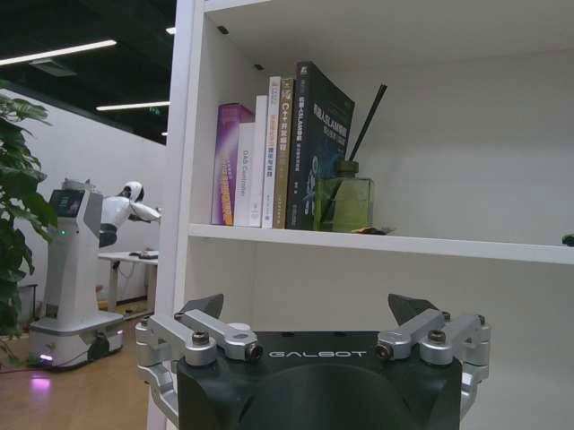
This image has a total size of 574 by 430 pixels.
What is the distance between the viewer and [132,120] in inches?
268.02

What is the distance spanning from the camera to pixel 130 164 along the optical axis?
4.31 metres

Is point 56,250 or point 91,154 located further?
point 91,154

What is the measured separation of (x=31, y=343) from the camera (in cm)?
236.1

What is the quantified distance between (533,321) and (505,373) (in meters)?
0.10

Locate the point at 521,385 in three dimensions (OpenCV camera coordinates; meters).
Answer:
(0.383, 0.273, 0.571)

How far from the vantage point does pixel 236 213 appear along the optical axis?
0.56 metres

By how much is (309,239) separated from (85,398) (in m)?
2.24

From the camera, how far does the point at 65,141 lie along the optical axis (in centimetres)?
358.3

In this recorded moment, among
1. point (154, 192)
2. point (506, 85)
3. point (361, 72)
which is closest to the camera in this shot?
point (506, 85)

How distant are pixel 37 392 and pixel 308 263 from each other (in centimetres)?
228.2

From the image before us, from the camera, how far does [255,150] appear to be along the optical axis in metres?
0.55

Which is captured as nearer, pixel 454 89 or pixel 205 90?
pixel 205 90

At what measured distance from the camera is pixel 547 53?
57.5cm

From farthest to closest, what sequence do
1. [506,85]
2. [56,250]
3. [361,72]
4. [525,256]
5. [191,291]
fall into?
[56,250] → [361,72] → [506,85] → [191,291] → [525,256]

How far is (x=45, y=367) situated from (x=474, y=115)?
2908 mm

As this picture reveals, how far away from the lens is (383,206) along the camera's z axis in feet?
2.16

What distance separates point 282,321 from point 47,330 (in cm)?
232.4

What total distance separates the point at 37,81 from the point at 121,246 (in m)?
4.26

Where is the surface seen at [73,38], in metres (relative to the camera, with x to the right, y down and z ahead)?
(-3.011, -2.542, 4.913)

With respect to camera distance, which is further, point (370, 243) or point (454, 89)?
point (454, 89)

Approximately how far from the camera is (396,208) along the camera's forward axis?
2.127 ft

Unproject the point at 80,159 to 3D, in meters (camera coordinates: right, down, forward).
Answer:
(-2.205, -0.635, 3.727)
